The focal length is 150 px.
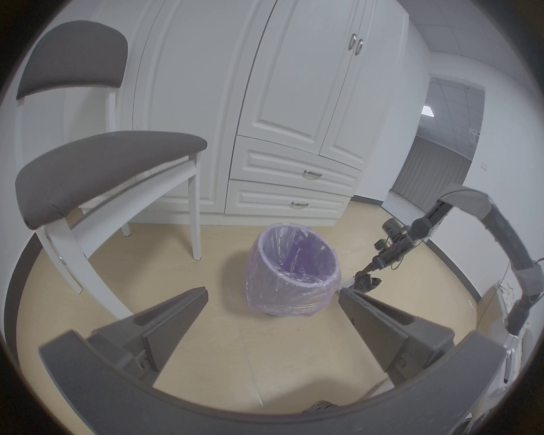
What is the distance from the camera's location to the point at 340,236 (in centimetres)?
96.7

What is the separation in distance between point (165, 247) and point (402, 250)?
2.850 ft

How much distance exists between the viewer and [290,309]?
295mm

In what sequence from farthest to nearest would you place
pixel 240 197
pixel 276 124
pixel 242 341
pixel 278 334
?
pixel 240 197 → pixel 276 124 → pixel 278 334 → pixel 242 341

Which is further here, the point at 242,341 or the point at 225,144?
the point at 225,144

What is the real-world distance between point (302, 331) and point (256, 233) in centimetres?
51.1

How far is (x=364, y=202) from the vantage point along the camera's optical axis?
1.944 meters

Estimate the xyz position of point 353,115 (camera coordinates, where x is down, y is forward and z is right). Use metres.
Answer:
(-0.515, 0.581, 0.408)

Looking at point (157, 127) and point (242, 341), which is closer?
point (242, 341)

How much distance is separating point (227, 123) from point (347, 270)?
0.871m

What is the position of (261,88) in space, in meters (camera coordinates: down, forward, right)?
(-0.473, 0.428, -0.036)

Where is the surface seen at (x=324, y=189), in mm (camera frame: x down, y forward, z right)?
(-161, 799, 298)

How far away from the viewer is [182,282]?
0.438m

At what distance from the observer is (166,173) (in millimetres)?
234

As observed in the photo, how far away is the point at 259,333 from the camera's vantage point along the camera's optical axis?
373 mm

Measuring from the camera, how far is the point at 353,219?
1295 mm

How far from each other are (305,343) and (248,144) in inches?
29.07

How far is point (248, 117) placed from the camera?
48.1 cm

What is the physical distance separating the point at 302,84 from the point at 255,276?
0.693 metres

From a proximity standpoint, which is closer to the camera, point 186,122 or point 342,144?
point 186,122

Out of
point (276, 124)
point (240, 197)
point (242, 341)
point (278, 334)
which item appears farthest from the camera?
point (240, 197)

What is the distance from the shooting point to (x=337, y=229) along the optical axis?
1.042 meters

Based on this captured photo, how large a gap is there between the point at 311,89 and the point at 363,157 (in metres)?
0.512
